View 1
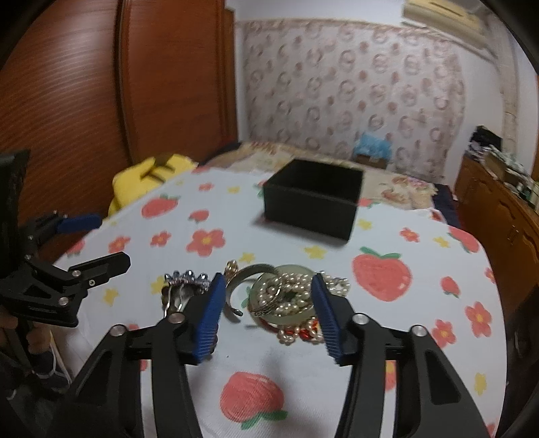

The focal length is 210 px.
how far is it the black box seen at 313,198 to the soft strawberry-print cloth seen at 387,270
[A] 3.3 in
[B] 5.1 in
B
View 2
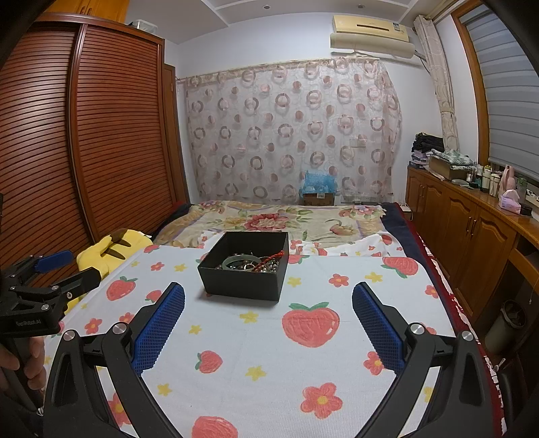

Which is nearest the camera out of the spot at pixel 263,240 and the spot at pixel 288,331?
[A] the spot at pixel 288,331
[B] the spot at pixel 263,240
A
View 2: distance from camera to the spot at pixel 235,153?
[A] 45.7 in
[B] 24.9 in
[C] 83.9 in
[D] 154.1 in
C
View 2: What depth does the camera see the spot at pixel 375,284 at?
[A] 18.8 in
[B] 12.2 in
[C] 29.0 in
B
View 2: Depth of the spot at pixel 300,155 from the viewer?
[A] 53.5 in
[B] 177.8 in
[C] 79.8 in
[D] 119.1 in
C
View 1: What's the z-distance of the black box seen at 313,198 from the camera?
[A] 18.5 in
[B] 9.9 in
B
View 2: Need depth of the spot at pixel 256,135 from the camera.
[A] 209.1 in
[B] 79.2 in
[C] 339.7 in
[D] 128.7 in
B
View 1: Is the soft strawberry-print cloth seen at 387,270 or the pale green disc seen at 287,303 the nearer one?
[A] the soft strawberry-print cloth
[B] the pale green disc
B
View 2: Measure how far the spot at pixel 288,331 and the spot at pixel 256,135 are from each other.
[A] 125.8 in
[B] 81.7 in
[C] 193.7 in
B
